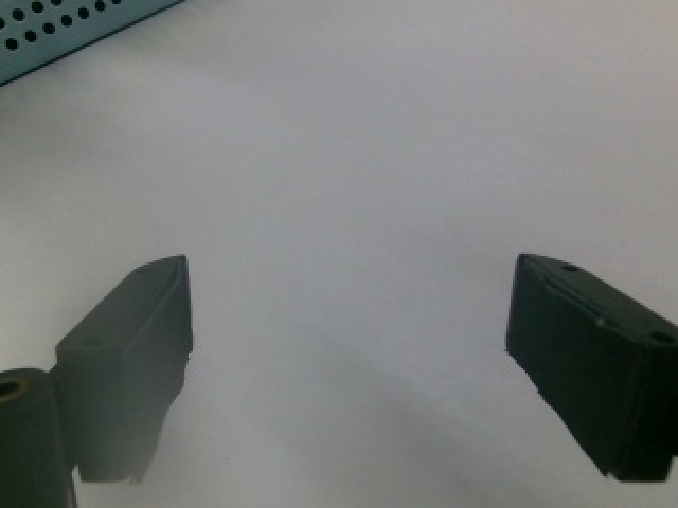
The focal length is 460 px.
| sensor-to-point (659, 443) distance (inches) | 2.8 |
| sensor-to-point (435, 379) distance (inches) | 6.1 |
| sensor-to-point (600, 301) distance (inches) | 3.1 |
| sensor-to-point (236, 434) distance (inches) | 5.9 |
| sensor-to-point (420, 26) distance (inches) | 12.7 |
| sensor-to-point (310, 447) distance (inches) | 5.7 |
| camera depth of point (672, 102) (inches) | 9.4 |
